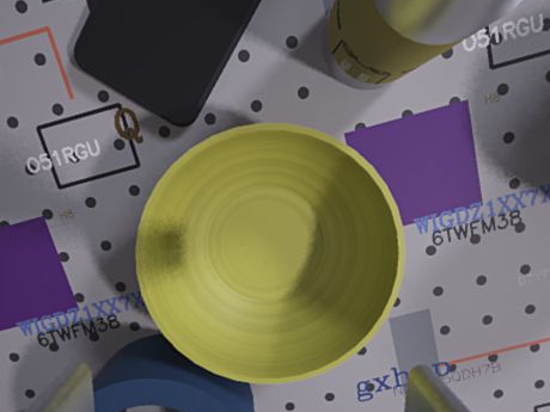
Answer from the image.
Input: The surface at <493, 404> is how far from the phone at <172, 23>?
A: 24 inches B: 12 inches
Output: B: 12 inches
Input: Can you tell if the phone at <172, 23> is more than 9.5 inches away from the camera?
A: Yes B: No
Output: B: No
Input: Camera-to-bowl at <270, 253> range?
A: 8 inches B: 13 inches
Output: A: 8 inches
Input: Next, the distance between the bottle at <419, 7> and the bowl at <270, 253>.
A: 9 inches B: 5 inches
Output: B: 5 inches
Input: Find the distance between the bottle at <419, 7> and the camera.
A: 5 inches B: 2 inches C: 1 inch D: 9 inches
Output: A: 5 inches
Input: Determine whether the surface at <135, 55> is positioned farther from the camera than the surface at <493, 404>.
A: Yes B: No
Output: B: No
